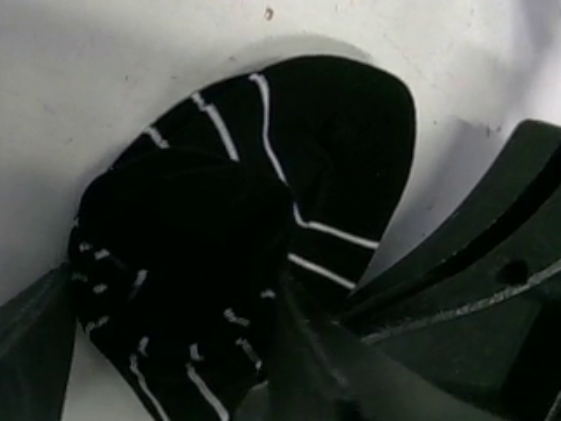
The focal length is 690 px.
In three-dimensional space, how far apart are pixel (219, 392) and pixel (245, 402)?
0.009 meters

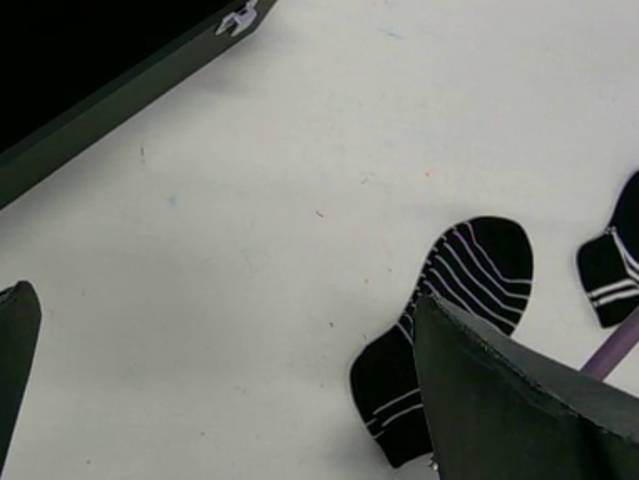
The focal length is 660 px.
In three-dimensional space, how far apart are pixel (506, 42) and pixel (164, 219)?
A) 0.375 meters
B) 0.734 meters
A) 0.375 meters

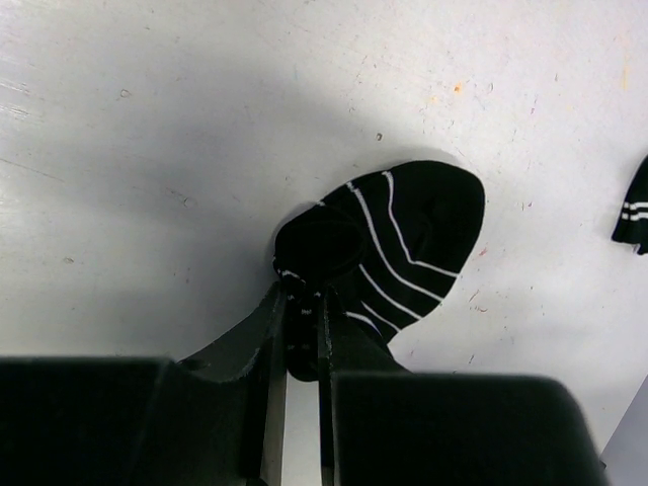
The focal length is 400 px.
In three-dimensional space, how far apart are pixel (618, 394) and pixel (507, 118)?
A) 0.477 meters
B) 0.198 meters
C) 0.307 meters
A) 0.477 meters

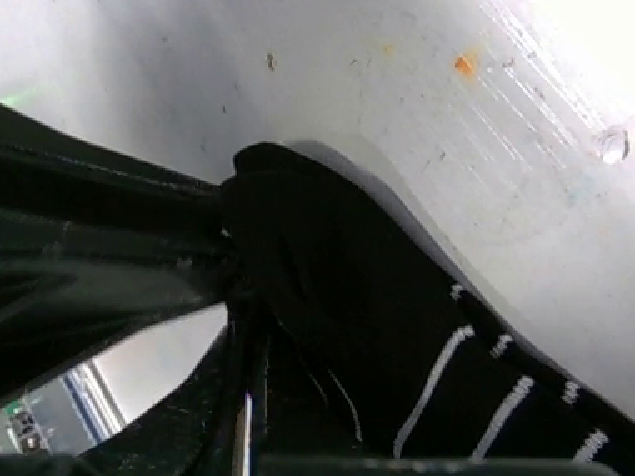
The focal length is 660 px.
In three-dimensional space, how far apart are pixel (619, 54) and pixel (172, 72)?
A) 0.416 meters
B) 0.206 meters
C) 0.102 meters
C) 0.102 meters

